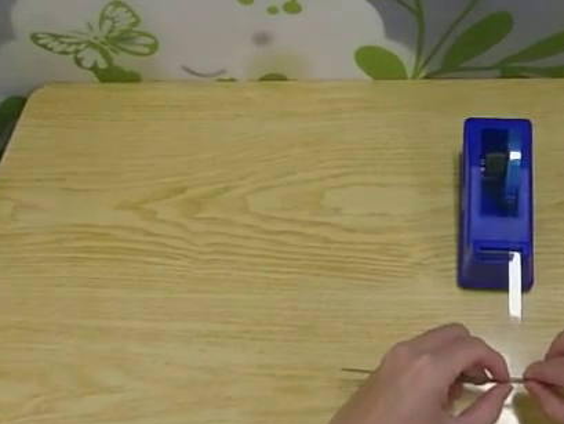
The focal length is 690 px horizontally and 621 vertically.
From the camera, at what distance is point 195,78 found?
740 mm

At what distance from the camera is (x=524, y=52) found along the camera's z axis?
63.0 cm

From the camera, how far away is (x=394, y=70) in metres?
0.682

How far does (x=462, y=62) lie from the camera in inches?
25.96

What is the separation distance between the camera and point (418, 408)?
43.4 centimetres

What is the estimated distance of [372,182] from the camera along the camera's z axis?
637mm

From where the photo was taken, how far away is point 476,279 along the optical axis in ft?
1.833
